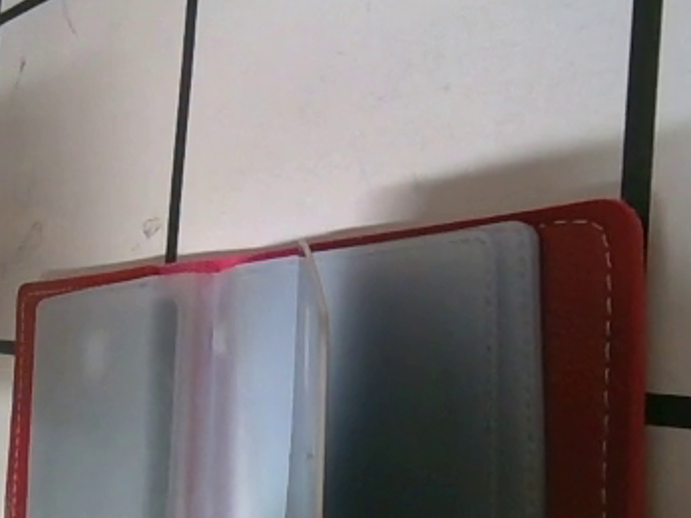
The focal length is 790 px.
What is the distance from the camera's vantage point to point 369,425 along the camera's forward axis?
0.390ft

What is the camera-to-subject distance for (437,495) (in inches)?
4.33

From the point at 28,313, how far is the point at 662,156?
0.533 feet

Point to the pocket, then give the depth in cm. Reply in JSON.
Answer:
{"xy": [429, 439], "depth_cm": 11.2}

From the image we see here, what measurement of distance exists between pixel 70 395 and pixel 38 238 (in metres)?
0.052

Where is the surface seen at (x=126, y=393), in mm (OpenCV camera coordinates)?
(-47, 29, 165)

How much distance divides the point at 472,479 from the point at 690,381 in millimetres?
30

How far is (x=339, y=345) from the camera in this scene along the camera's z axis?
125 mm

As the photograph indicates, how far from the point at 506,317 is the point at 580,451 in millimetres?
20

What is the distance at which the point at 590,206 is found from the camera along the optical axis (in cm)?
10.9

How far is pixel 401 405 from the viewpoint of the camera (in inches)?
4.56

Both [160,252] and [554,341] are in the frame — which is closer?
[554,341]

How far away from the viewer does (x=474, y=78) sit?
0.126 m

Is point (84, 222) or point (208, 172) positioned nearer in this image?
point (208, 172)

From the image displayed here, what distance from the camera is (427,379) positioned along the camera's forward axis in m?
0.114

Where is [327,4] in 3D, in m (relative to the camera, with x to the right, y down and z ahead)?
(-0.004, -0.046, 0.151)

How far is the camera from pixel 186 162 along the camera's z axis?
0.565 ft

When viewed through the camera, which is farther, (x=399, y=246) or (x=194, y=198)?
(x=194, y=198)

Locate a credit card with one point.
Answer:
(309, 419)
